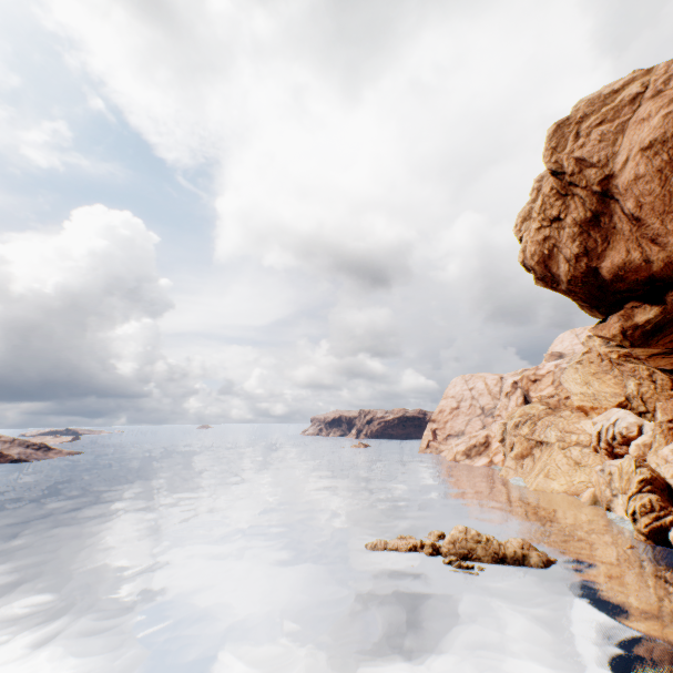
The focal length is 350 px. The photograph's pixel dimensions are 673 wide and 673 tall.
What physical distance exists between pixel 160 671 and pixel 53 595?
1510 cm

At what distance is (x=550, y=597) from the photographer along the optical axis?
2680 centimetres

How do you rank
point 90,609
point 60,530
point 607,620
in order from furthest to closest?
point 60,530, point 90,609, point 607,620

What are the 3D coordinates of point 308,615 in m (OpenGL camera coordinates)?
(-1.92, -19.44, -24.84)

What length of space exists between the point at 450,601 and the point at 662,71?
116 feet

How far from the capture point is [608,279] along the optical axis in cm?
2053

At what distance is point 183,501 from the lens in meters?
57.7

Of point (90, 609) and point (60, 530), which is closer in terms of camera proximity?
point (90, 609)

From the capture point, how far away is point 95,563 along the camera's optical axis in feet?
112

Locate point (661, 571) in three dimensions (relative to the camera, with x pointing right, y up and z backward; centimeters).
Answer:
(2818, -2039, -3060)

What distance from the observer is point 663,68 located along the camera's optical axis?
18173mm

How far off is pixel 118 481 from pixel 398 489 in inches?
2303

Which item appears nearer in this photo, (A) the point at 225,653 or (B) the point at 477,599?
(A) the point at 225,653

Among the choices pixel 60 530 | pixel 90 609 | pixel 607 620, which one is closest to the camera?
pixel 607 620

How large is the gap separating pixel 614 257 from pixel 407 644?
2570 centimetres

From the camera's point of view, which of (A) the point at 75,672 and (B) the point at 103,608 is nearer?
(A) the point at 75,672

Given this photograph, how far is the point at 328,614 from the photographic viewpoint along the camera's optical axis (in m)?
25.0

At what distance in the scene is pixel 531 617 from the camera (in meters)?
24.3

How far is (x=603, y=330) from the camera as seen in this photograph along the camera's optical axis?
22323 mm

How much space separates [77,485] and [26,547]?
39520 millimetres

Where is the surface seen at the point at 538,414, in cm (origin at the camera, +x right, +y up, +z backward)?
(4464, -1718, -7807)

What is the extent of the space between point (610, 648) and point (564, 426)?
57.8 m

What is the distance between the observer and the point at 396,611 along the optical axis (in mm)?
25225
